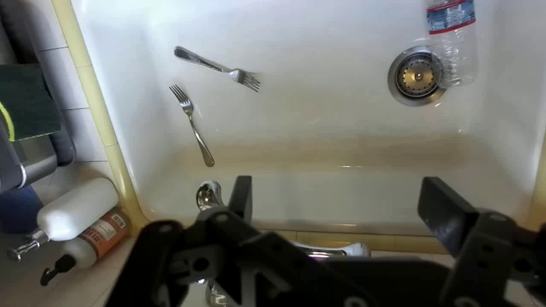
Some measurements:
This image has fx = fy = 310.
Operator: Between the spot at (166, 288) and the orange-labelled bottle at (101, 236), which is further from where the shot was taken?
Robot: The orange-labelled bottle at (101, 236)
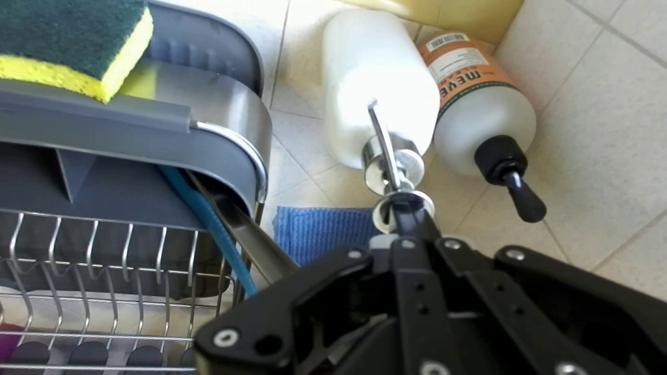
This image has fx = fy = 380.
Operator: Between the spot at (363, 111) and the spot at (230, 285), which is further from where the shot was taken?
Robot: The spot at (230, 285)
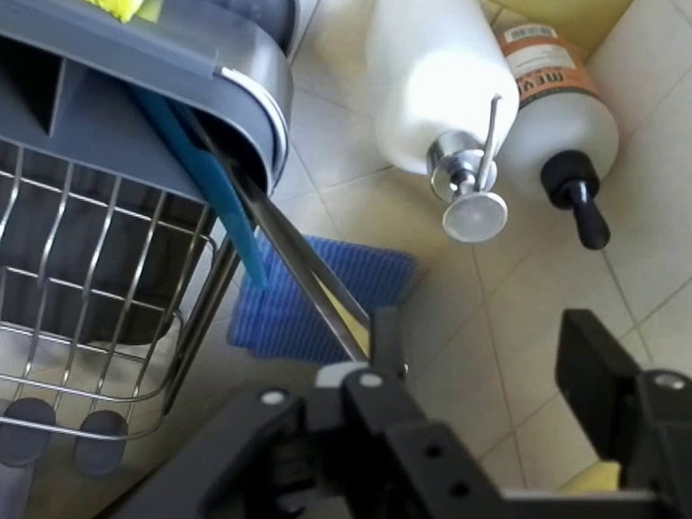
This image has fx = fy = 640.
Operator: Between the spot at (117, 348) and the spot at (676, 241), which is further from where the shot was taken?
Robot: The spot at (117, 348)
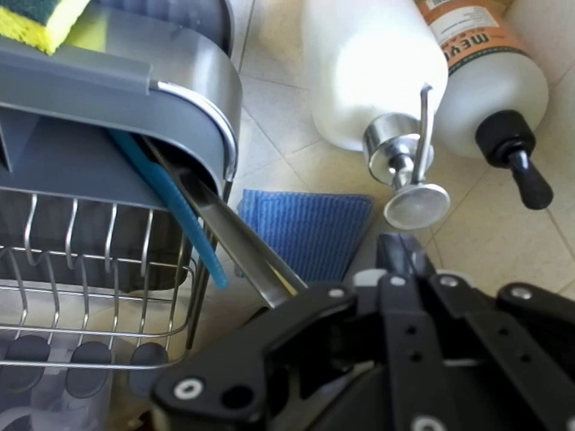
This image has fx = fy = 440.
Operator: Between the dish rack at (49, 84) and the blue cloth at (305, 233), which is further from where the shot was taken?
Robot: The blue cloth
